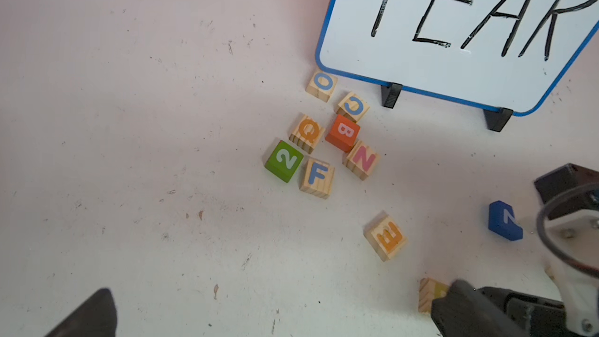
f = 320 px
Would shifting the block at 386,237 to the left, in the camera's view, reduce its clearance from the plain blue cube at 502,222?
no
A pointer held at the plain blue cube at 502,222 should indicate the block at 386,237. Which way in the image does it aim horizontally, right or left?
left
